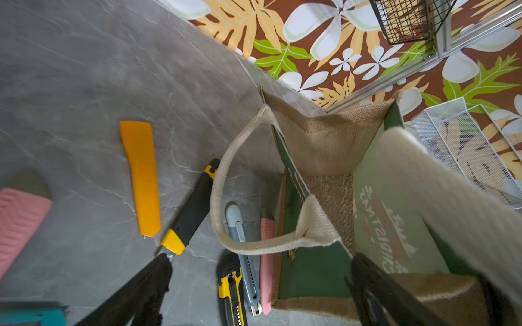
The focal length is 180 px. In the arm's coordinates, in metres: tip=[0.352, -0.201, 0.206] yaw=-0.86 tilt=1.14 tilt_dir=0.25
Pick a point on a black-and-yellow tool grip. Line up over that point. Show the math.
Black-and-yellow tool grip: pixel (194, 209)
Where the gripper would land: (148, 264)
Offset right in the picture ~ 0.039 m
Offset up in the picture ~ 0.065 m
Picture right, in the arm's axes = (cos(yaw), sin(yaw)) = (cos(-0.86), sin(-0.86)) = (0.652, -0.758)
Picture up, in the arm's axes = (-sin(yaw), cos(yaw)) = (0.758, 0.652)
Move = offset right * picture right + offset up * picture up = 0.039 * (0.652, -0.758) + 0.065 * (0.758, 0.652) = (0.075, 0.013) m
New position = tip + move = (0.352, -0.201) + (0.075, 0.013) = (0.427, -0.188) m
Distance to move = sqrt(0.075**2 + 0.013**2) = 0.076 m
Lined up to begin with (within 0.02 m)? 0.076 >= 0.02, so no
